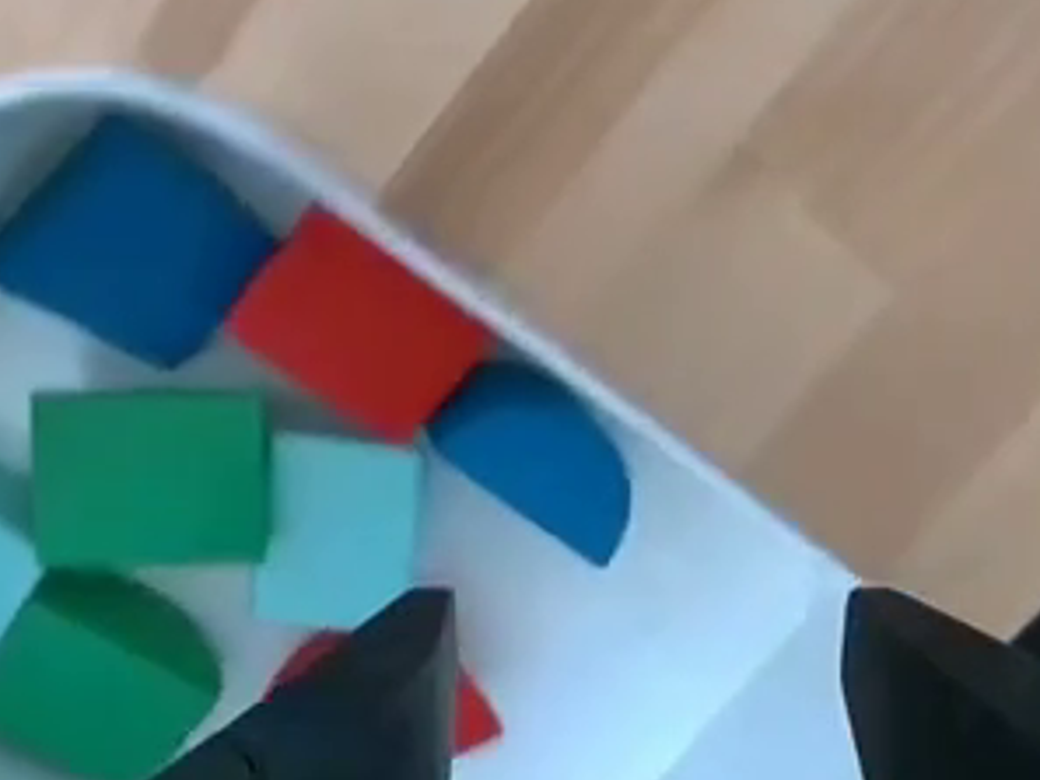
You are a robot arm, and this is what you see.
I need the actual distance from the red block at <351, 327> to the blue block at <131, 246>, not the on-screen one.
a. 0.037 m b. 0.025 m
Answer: a
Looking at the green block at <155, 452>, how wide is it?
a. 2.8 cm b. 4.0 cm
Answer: b
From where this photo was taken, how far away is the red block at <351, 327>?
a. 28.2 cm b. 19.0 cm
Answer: b
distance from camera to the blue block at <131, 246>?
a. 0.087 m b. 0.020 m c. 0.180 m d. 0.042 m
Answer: c
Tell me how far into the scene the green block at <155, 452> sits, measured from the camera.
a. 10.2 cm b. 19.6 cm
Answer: b
